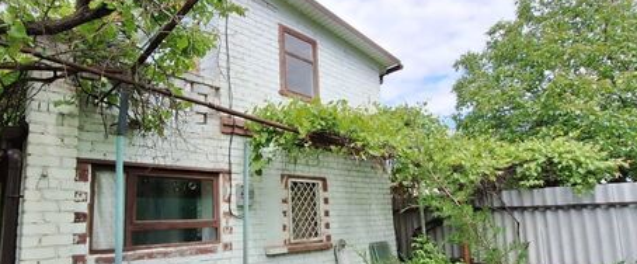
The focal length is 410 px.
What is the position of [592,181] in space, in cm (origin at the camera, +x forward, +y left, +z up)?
(615, -370, -69)

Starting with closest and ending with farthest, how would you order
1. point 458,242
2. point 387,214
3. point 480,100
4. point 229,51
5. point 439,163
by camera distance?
1. point 458,242
2. point 439,163
3. point 229,51
4. point 387,214
5. point 480,100

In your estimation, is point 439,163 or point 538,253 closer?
point 439,163

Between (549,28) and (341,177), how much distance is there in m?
6.97

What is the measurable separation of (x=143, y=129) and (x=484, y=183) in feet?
17.7

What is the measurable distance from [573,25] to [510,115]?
308 cm

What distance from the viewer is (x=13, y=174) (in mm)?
3241

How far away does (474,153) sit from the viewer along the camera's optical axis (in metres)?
6.36

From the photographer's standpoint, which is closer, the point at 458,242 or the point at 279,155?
the point at 458,242

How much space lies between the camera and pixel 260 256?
216 inches

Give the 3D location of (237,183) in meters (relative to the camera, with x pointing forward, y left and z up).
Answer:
(5.33, 1.07, -0.68)

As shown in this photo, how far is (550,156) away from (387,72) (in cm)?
431

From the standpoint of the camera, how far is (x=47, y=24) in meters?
2.27

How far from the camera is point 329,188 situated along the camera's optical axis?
6923 mm

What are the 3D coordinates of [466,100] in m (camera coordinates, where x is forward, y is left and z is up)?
(11.25, -3.74, 0.80)

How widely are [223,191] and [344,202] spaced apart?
2656 millimetres

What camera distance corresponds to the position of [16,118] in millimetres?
3643

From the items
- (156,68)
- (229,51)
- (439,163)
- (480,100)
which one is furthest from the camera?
(480,100)

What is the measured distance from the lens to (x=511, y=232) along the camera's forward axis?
7.09 m

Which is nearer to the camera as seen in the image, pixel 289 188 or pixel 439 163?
pixel 439 163

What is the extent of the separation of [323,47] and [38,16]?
18.3 feet

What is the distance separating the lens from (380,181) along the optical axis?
831 centimetres

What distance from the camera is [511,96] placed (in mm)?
10039
